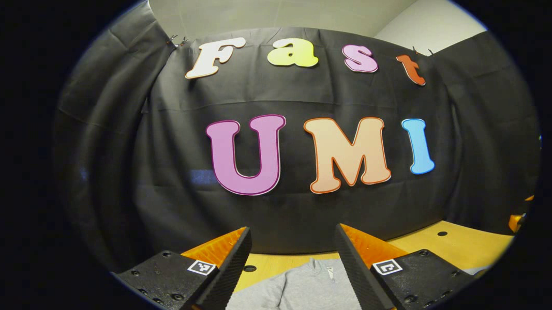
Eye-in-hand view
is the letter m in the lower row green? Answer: no, the m is a peach or tan colour.
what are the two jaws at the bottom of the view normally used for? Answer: gripping and picking things up
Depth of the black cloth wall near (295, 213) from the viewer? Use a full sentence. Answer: Measured from the camera, the black cloth wall near (295, 213) is 23.2 inches away.
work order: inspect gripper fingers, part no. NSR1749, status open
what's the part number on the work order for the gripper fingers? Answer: NSR1749
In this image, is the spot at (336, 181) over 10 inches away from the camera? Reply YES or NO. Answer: YES
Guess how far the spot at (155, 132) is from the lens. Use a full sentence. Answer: The distance from the camera to the spot at (155, 132) is 23.7 inches.
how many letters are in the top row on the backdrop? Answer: four letters
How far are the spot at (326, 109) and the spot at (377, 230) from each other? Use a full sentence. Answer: In the real scene, the spot at (326, 109) and the spot at (377, 230) are separated by 24.1 inches, point to point.
